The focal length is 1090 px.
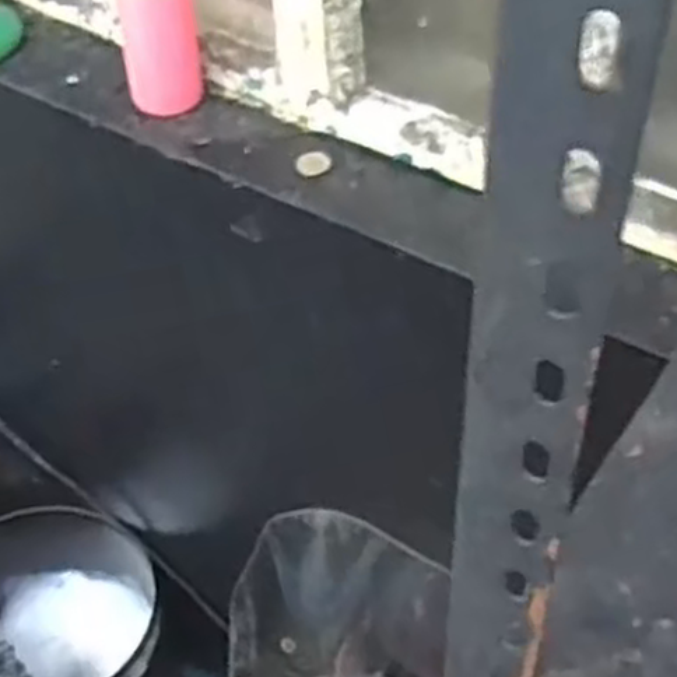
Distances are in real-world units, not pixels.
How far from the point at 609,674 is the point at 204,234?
1.811 ft

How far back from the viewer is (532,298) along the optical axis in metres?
0.22

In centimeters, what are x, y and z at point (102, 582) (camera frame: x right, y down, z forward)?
(-32.5, 33.8, 147.1)

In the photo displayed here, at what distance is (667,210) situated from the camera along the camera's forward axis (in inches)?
26.67

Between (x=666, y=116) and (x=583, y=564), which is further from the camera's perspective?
(x=666, y=116)

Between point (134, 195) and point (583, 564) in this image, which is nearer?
point (583, 564)

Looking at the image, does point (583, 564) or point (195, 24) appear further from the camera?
point (195, 24)

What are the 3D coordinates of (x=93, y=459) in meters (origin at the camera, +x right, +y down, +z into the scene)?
(-0.298, 0.148, 1.308)

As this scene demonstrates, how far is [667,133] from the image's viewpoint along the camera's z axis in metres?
0.67

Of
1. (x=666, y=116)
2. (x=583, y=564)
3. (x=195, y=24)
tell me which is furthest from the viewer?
(x=195, y=24)

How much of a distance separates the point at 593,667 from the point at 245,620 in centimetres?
80.1

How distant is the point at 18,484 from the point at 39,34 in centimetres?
80.2

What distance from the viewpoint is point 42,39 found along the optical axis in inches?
35.23

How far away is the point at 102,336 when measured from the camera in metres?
1.12

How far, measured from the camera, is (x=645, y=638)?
1.220 feet

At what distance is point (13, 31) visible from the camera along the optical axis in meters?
0.89

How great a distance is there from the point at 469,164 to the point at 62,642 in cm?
97.9

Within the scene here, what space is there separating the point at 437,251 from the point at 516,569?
1.489 feet

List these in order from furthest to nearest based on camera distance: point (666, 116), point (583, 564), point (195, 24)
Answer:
point (195, 24)
point (666, 116)
point (583, 564)

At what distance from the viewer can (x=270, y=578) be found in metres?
1.11

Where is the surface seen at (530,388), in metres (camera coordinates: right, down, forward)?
(0.040, 0.011, 0.232)

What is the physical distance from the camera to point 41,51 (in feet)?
2.90

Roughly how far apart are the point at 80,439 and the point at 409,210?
2.225 ft
